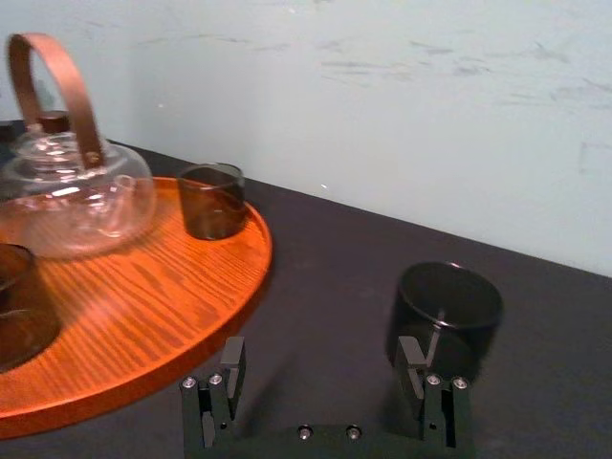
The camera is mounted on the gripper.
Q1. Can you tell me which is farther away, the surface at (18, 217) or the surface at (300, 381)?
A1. surface at (18, 217)

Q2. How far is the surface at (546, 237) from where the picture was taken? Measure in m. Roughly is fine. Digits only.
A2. 0.38

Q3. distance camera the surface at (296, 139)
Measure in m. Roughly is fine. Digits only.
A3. 0.49

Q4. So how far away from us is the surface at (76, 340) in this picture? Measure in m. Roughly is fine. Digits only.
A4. 0.27

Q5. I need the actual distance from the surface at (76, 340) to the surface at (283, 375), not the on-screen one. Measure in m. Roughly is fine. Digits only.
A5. 0.15

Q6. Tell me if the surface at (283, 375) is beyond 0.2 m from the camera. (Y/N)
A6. Y

